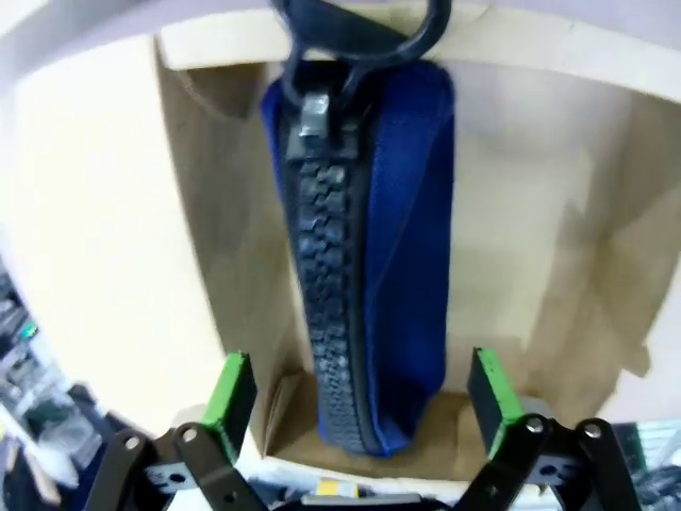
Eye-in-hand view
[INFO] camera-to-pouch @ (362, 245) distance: 11.4 cm
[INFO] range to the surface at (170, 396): 21.0 cm
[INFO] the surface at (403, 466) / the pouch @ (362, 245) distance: 17.3 cm
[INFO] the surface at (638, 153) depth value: 13.3 cm
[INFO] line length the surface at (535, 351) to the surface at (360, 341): 16.3 cm
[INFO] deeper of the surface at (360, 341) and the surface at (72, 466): the surface at (72, 466)
